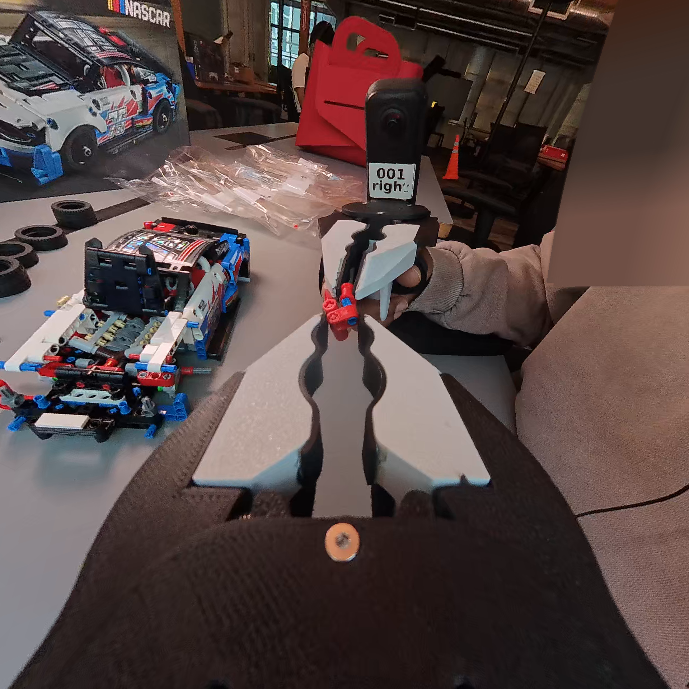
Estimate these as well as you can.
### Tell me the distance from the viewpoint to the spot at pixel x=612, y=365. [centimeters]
20.9

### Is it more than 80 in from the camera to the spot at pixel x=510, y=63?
Yes.

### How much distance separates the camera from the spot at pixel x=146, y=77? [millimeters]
473

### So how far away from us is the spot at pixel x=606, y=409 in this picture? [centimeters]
20.1

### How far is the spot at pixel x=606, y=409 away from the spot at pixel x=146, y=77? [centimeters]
75.0

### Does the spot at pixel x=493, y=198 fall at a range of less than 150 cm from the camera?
Yes.

